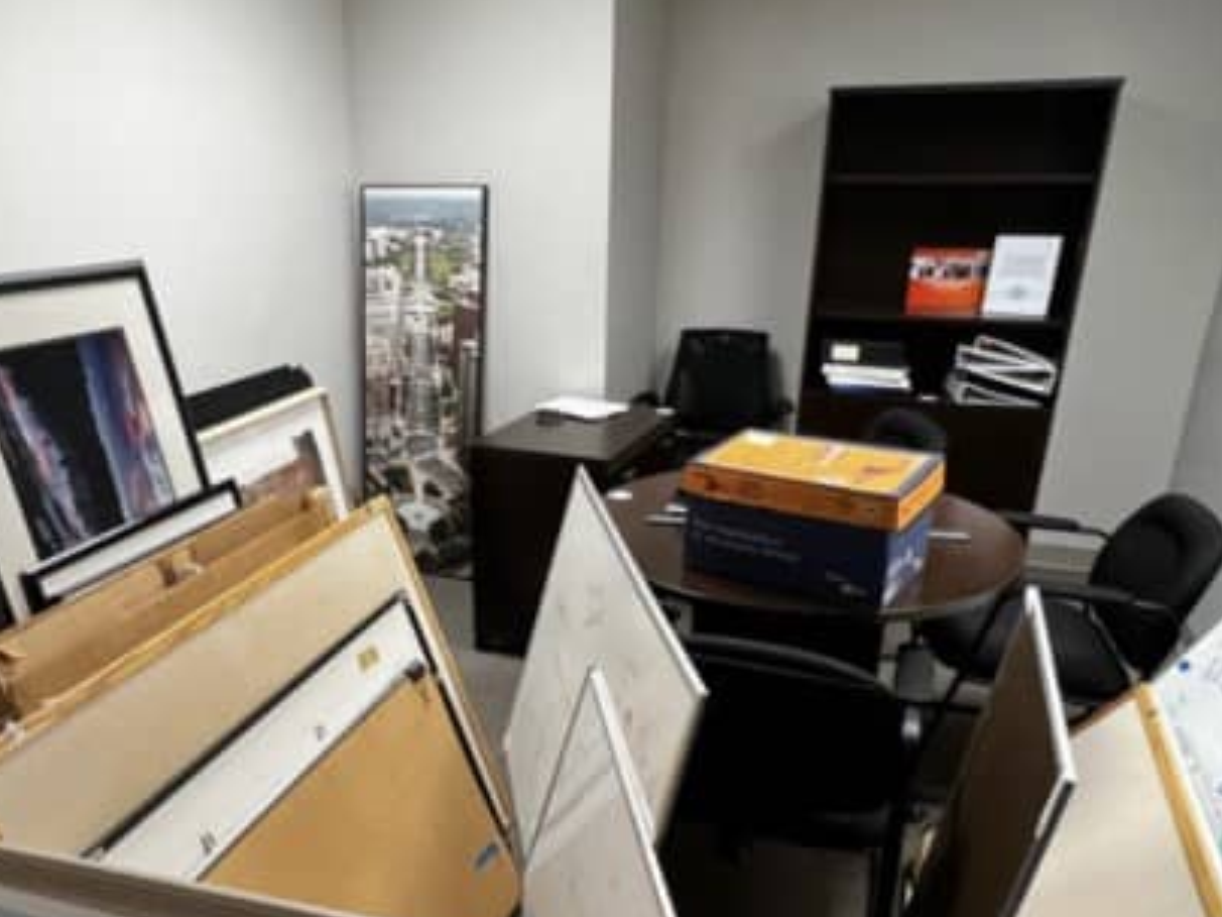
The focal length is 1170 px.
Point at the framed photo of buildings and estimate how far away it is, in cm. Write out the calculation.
Pixel: (424, 358)
Edge pixels: (421, 189), (428, 570)
Apparent size = √((428 - 421)² + (570 - 189)²) = 381 px
Physical size ≈ 125.1 cm
Depth = focal length × physical size / apparent size = 1170 × 125.1 / 381 = 384.2 cm
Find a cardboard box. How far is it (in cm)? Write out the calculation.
Pixel: (818, 479)
Edge pixels: (685, 467), (942, 488)
Apparent size = √((942 - 685)² + (488 - 467)²) = 258 px
Physical size ≈ 48.0 cm
Depth = focal length × physical size / apparent size = 1170 × 48.0 / 258 = 217.7 cm
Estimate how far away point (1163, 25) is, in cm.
345.6
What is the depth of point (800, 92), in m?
3.890
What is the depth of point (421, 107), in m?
3.698
